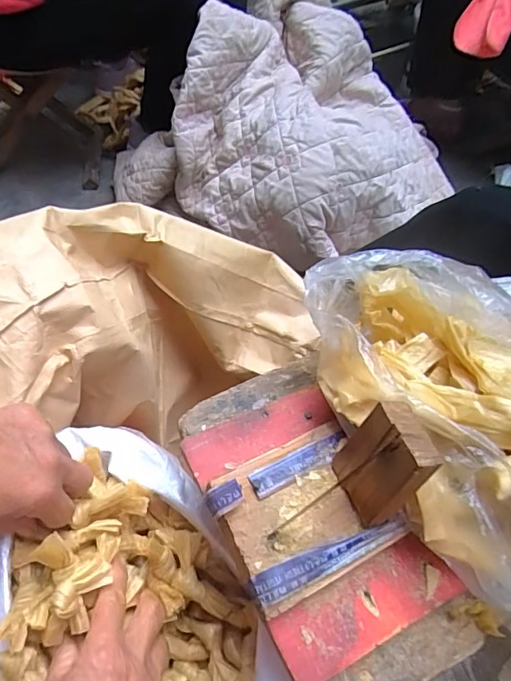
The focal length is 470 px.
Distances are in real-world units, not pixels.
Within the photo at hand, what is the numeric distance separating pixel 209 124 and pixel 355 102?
38.3 cm

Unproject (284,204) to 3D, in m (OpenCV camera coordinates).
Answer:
(0.052, -0.256, 0.912)

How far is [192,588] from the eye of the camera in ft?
1.190

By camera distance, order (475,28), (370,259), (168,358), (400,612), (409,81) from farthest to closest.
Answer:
(409,81) → (475,28) → (168,358) → (370,259) → (400,612)

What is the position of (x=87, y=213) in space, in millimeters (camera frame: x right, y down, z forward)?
(-161, -120, 445)

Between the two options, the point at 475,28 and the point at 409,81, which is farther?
the point at 409,81

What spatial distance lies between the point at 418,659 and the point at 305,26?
1.179 meters

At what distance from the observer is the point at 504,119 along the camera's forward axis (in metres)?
1.405

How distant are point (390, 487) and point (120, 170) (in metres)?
1.067

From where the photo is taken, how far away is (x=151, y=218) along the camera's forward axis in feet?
1.662

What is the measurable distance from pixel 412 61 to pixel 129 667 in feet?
5.396

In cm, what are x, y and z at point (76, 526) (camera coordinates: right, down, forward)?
(-13.8, 14.3, 35.0)

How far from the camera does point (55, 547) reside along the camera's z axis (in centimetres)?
32.0

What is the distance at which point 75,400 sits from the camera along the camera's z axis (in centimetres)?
42.8

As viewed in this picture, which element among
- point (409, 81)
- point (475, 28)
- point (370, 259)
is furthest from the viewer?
point (409, 81)

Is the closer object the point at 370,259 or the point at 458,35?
the point at 370,259

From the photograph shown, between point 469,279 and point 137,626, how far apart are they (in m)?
0.333

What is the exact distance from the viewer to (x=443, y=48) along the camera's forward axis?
1.250 metres

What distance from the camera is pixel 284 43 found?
1095 mm

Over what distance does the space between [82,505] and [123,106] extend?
47.33 inches

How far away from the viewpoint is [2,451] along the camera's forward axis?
295 millimetres

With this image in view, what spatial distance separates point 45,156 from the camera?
117.5cm
